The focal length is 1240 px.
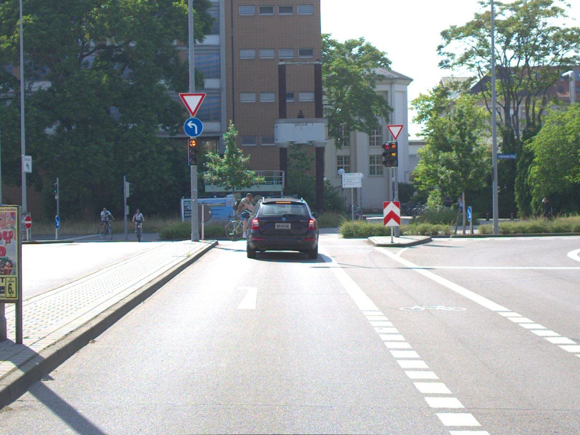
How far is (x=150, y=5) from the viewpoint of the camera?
7654 centimetres

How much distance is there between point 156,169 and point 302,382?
2681 inches

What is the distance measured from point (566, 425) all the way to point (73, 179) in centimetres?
6939

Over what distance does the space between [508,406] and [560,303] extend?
9177 millimetres

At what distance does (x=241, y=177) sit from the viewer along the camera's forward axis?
65.8m

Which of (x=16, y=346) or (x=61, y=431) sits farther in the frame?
(x=16, y=346)

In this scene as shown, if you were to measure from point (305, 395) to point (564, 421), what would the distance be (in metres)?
2.02

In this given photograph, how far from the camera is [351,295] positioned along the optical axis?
62.9 ft

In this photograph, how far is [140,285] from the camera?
18.9m

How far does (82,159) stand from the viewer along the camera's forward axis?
247ft

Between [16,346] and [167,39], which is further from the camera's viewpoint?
[167,39]

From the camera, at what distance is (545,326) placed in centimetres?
1477

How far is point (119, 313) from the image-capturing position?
47.9 ft

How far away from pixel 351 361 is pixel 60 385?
9.69ft

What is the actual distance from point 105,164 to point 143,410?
67475 mm

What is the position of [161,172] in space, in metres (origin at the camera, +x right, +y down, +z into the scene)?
(-8.08, -2.84, 77.70)

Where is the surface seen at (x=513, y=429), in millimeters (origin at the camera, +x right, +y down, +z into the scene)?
(1503, 1416, 8374)

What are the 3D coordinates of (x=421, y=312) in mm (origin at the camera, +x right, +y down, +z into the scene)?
(1731, 1241, 16337)

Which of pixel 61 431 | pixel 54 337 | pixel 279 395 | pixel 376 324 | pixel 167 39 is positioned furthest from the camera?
pixel 167 39

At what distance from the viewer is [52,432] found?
26.2 ft

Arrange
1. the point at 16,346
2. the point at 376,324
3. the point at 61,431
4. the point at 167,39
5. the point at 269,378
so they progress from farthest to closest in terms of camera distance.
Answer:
the point at 167,39 → the point at 376,324 → the point at 16,346 → the point at 269,378 → the point at 61,431

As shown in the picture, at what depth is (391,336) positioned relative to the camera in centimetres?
1354

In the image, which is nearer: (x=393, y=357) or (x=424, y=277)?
(x=393, y=357)
